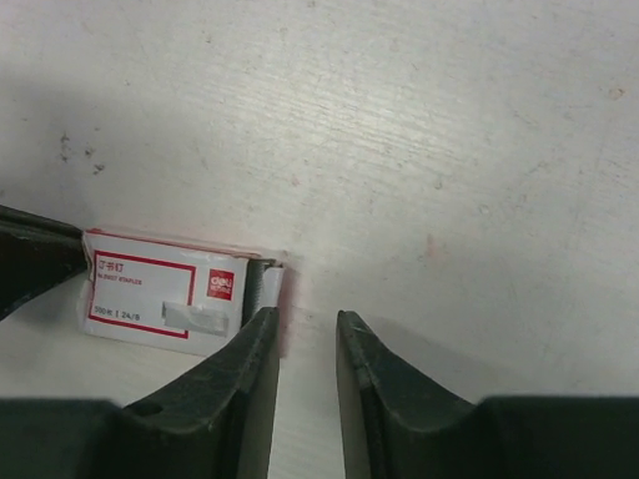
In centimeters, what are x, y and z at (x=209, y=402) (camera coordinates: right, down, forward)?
(-1.8, 2.6, 7.7)

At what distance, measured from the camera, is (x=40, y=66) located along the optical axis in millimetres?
195

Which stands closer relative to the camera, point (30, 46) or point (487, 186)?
point (487, 186)

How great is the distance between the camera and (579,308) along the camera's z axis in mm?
163

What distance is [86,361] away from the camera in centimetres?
19.8

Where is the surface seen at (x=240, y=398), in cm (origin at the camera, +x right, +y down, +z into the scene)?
(-1.3, 2.7, 8.2)

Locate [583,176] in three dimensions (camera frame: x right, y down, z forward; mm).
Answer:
(86, -21, 161)

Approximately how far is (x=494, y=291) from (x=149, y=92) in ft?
0.478

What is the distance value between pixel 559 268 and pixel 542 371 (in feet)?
0.116

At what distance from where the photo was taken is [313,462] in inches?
7.16

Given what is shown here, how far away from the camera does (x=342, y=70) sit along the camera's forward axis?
0.174m

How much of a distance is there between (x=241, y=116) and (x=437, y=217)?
79 mm

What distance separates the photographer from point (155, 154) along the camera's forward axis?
188 millimetres

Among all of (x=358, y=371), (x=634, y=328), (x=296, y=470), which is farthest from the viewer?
(x=296, y=470)

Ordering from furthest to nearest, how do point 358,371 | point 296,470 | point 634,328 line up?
1. point 296,470
2. point 634,328
3. point 358,371

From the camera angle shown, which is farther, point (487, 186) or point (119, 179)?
point (119, 179)

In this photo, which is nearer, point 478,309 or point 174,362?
point 478,309

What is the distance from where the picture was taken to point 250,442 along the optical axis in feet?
0.295

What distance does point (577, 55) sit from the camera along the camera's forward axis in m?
0.160

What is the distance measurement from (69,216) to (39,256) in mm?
29

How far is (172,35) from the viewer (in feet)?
0.605

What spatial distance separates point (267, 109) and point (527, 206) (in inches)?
3.79

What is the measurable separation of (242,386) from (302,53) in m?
0.129
